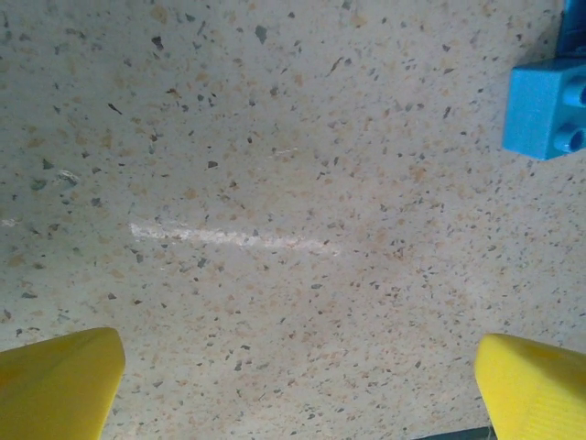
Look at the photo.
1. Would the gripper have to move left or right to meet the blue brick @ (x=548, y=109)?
My answer: right.
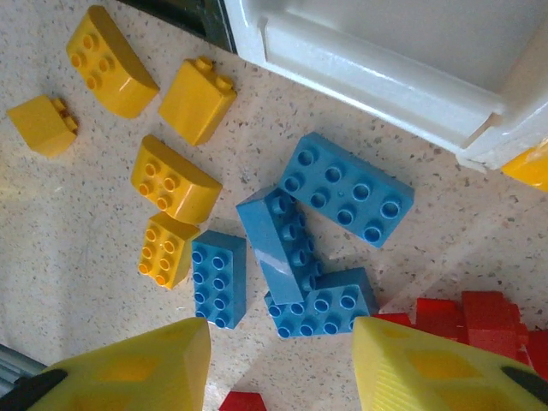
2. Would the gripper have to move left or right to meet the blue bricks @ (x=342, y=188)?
My answer: right.
